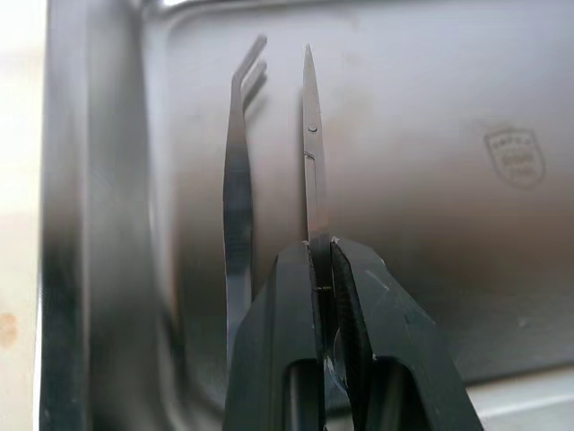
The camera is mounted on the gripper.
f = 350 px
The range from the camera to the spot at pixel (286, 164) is 0.116 m.
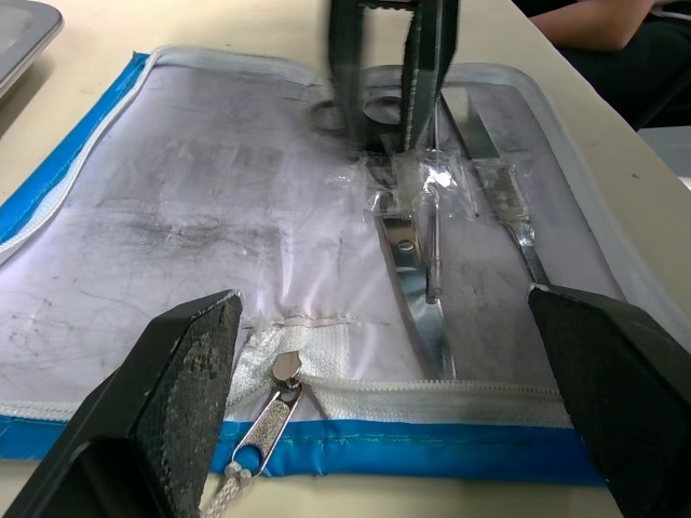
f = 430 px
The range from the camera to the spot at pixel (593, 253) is 0.122 m.
